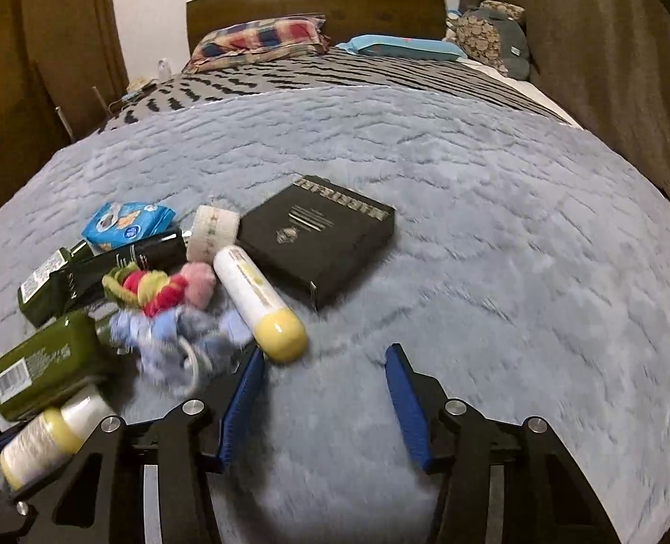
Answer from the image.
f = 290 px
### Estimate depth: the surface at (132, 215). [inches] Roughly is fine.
7 inches.

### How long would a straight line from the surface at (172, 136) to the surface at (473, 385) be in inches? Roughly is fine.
19 inches.

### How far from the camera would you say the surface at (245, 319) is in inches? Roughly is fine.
5 inches.

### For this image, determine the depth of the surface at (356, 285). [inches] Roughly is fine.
6 inches.

